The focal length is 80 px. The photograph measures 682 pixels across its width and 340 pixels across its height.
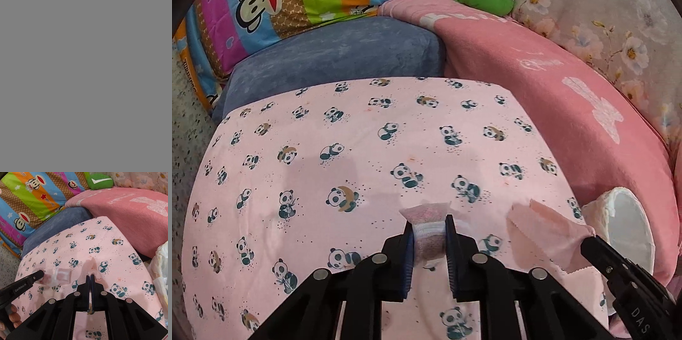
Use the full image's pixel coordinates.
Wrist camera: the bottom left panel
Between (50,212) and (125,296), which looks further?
(50,212)

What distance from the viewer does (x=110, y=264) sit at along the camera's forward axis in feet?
0.629

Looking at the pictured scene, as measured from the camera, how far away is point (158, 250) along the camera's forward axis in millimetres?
138

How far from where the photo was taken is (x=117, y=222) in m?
0.394

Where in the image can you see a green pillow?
(100, 182)

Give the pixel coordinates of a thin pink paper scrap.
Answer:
(96,273)

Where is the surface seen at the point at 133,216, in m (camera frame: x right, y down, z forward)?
(0.209, -0.177, 0.270)

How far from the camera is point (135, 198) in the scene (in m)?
0.306

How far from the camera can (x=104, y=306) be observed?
64 millimetres

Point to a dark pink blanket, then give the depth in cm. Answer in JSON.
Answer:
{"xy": [141, 217], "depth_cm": 23.5}

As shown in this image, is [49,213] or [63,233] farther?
[49,213]

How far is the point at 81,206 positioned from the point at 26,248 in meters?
0.596

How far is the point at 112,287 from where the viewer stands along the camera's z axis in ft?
0.510

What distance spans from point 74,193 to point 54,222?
20.42 inches

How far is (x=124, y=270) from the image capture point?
166 millimetres

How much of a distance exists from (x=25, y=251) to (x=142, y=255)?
32.46 inches

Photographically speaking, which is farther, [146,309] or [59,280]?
[59,280]

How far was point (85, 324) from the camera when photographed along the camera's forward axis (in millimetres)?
124

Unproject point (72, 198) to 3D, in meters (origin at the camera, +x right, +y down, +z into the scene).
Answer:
(-0.145, -0.678, 0.768)

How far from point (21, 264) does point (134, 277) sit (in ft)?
2.123
